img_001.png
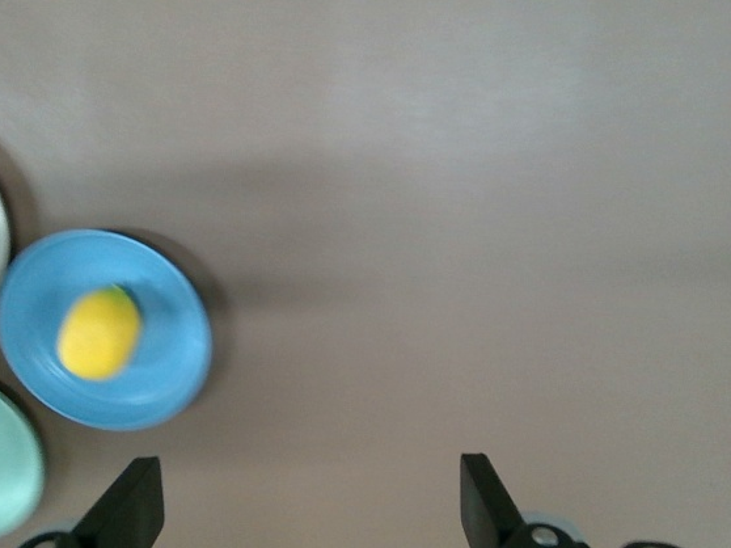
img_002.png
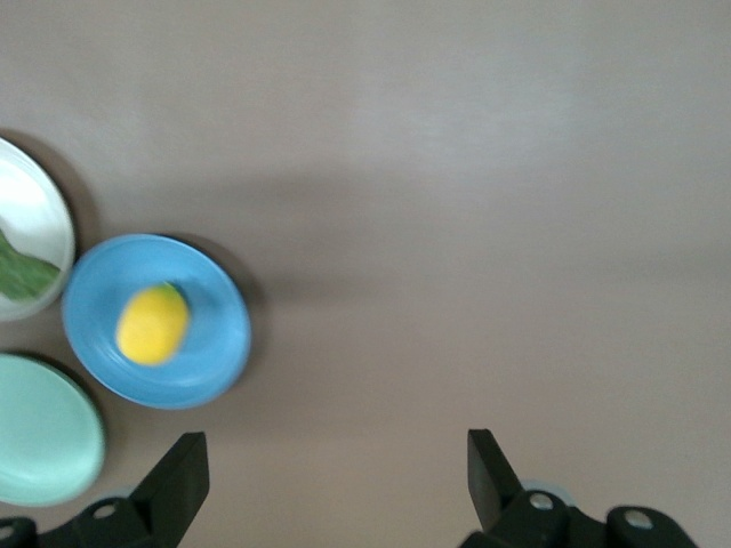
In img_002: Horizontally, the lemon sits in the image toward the left.
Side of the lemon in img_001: left.
